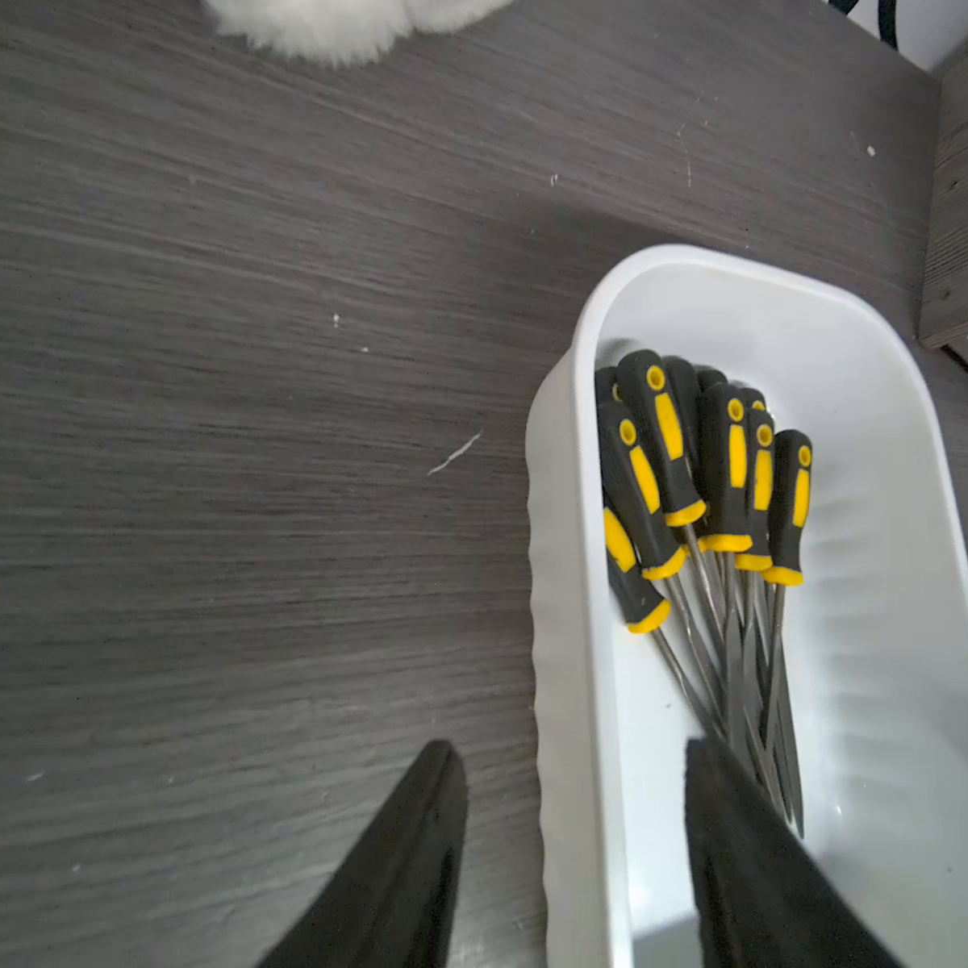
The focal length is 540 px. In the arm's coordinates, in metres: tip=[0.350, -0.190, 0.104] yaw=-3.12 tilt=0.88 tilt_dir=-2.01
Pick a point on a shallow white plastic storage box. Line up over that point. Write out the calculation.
Shallow white plastic storage box: pixel (908, 832)
Where the gripper would land: (437, 718)
Gap right in the picture ≈ 0.169 m
Gap up in the picture ≈ -0.044 m
Picture right, in the arm's axes = (cos(yaw), sin(yaw)) = (cos(-3.12), sin(-3.12)) = (-1.000, -0.022)
Picture up, in the arm's axes = (-sin(yaw), cos(yaw)) = (0.022, -1.000)
Move = gap right × picture right + gap up × picture up = 0.169 × (-1.000, -0.022) + (-0.044) × (0.022, -1.000) = (-0.170, 0.040) m
Goal = tip + move = (0.350, -0.190) + (-0.170, 0.040) = (0.180, -0.150) m
Distance to move = √((-0.170)² + 0.040²) = 0.175 m
Lined up to begin with (within 0.02 m)? 0.175 ≥ 0.02, so no
